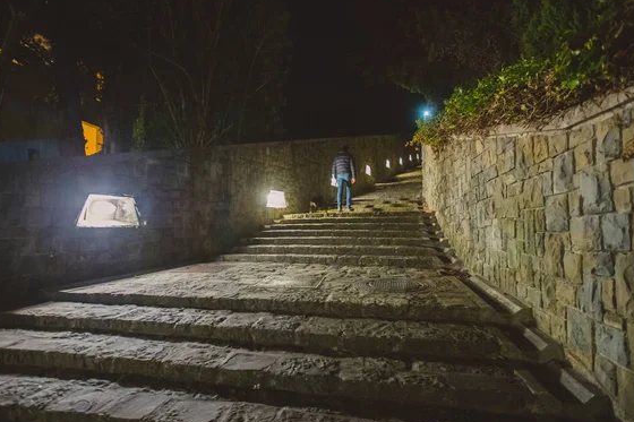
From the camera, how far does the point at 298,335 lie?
2.70m

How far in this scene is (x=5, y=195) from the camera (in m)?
3.61

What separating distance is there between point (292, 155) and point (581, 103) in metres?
7.93

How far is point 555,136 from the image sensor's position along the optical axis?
2396 mm

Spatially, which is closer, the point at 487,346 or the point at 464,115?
the point at 487,346

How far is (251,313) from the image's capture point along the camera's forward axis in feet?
10.6

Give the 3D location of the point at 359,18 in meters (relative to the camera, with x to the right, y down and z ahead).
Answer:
(1.49, -6.83, 10.38)

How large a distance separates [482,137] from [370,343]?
9.41 feet

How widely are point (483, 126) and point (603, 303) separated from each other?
88.4 inches

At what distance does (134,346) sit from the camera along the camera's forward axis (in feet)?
9.03

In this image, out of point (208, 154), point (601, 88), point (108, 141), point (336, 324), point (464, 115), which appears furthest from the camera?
point (108, 141)

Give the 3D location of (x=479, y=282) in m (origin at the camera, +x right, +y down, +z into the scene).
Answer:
(2.12, 0.93, 3.84)

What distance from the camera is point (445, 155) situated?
5791 millimetres

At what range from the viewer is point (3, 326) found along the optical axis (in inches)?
128

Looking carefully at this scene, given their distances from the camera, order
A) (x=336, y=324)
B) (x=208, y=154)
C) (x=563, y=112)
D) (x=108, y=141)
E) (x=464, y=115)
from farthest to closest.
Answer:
(x=108, y=141) > (x=208, y=154) > (x=464, y=115) > (x=336, y=324) > (x=563, y=112)

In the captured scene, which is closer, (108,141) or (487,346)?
(487,346)

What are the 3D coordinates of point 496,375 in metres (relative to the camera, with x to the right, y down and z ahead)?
(1.33, 1.22, 2.19)

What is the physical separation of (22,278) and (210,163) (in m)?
3.62

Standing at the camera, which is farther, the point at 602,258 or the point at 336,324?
the point at 336,324

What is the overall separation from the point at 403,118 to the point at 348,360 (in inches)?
777

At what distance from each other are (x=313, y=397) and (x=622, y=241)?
227cm

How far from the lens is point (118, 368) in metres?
2.55

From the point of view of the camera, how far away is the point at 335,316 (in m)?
3.10
